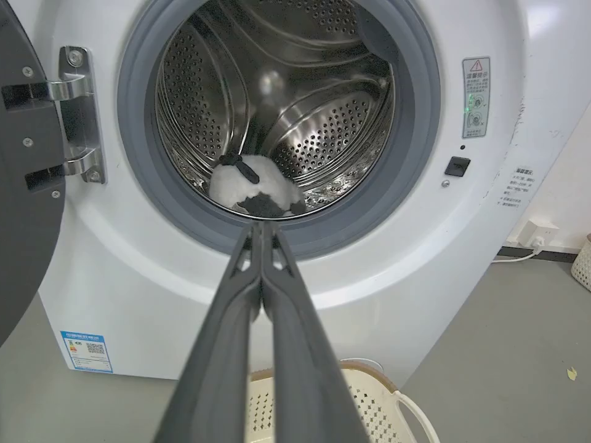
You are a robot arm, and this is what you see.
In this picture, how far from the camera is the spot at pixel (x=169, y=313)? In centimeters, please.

42.8

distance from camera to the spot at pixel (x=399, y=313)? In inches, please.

18.0

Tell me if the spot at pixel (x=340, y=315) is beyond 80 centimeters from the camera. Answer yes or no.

No

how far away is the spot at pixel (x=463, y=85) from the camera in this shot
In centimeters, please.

30.9

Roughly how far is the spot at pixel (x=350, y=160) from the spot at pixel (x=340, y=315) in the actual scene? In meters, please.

0.423

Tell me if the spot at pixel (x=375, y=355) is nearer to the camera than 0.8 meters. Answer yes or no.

Yes

